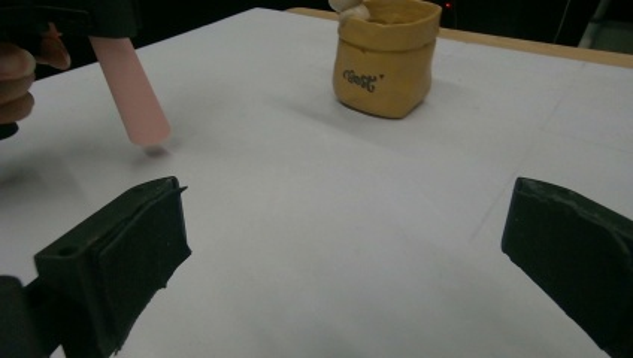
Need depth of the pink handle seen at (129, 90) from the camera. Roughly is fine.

21 cm

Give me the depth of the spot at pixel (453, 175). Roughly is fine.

22 cm

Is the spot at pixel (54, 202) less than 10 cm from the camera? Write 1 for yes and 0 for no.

0

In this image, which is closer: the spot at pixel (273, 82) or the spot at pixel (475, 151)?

The spot at pixel (475, 151)

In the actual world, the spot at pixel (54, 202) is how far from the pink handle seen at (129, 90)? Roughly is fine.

10 cm

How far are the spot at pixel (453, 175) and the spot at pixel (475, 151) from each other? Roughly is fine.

3 cm

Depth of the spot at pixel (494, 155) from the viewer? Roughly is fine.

23 cm

